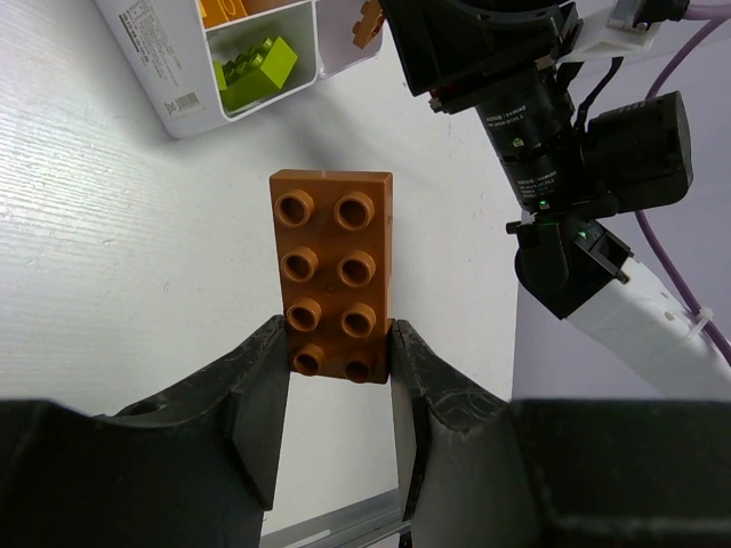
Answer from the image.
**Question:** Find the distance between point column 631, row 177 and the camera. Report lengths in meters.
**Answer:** 0.304 m

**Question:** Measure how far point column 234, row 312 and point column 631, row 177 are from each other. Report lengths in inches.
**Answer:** 12.1 in

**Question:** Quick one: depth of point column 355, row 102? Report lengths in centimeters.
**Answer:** 47.2 cm

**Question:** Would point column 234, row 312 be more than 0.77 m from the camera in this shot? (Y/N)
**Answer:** N

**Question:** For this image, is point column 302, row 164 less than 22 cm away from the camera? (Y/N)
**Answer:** N

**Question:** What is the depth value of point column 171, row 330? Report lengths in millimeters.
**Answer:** 322 mm

